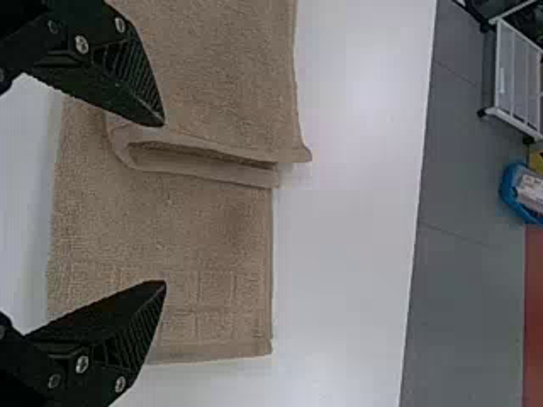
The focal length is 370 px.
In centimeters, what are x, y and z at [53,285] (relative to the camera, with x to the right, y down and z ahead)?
(-14.7, 5.6, 26.3)

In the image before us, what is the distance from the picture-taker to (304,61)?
38.0 centimetres

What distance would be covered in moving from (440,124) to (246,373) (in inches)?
64.38

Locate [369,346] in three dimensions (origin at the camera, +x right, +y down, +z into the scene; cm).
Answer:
(9.8, 14.4, 36.2)

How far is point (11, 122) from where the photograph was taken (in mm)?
270

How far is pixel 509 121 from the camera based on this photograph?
1.75 m

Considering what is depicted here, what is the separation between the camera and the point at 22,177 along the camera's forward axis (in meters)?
0.27

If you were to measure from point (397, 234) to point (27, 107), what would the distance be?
35.0cm

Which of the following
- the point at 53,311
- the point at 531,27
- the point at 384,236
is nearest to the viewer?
the point at 53,311

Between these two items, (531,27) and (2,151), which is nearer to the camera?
(2,151)

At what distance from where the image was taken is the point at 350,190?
380mm

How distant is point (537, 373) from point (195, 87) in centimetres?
214.7

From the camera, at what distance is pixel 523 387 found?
5.347 ft

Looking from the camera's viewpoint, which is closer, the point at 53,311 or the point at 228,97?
the point at 53,311

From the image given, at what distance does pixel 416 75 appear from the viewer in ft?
1.46

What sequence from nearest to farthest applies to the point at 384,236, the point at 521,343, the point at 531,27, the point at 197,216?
the point at 197,216 → the point at 384,236 → the point at 521,343 → the point at 531,27

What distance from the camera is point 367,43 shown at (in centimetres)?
41.8

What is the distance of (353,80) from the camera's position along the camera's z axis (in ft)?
1.32

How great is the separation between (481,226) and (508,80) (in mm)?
785

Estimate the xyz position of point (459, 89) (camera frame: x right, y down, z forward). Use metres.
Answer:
(0.926, -0.566, 1.733)

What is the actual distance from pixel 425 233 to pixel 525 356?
85.8cm

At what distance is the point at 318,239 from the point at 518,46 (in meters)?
2.17
